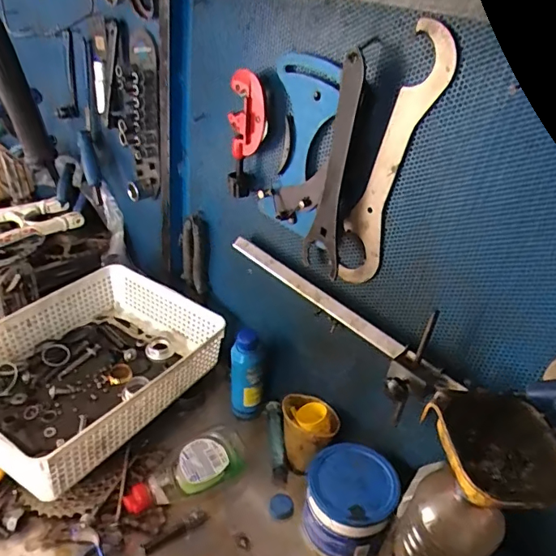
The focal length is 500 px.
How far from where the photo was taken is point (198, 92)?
0.673 meters

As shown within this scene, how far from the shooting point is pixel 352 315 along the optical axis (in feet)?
1.886

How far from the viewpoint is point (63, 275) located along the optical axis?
0.917 metres

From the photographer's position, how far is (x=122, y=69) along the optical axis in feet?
2.437

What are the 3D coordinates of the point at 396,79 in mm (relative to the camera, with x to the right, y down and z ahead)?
(110, -184, 464)

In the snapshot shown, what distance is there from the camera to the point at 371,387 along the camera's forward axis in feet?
1.966

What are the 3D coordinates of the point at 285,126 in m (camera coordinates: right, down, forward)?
(0.009, -0.168, 0.556)

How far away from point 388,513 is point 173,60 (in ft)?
2.043

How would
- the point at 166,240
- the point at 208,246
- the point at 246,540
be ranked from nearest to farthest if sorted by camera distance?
the point at 246,540 < the point at 208,246 < the point at 166,240

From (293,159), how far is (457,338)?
0.863 ft

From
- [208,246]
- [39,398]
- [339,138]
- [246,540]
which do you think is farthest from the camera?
[208,246]

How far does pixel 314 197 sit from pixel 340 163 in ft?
0.217

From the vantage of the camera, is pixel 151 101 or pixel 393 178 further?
pixel 151 101

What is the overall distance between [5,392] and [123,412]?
0.661ft

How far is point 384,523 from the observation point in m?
0.548

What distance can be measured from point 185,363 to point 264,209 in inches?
9.29

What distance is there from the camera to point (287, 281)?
62.2cm

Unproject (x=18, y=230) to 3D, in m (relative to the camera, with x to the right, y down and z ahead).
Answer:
(-0.447, -0.082, 0.862)

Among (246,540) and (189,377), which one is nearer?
(246,540)

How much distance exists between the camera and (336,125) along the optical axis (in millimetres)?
505

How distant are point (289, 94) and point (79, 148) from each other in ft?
1.766

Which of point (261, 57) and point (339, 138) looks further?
point (261, 57)

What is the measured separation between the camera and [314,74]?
1.709 feet
